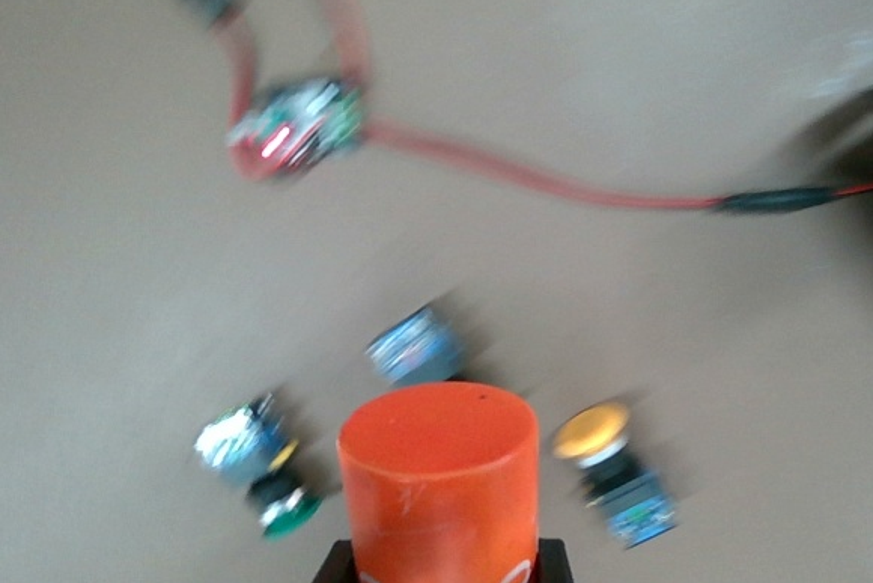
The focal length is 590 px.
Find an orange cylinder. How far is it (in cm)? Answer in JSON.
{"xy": [440, 457], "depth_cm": 11.6}
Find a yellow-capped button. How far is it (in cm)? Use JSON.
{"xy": [596, 427], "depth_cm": 32.2}
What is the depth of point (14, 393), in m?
0.367
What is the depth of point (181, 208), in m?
0.326
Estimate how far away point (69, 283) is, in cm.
34.4
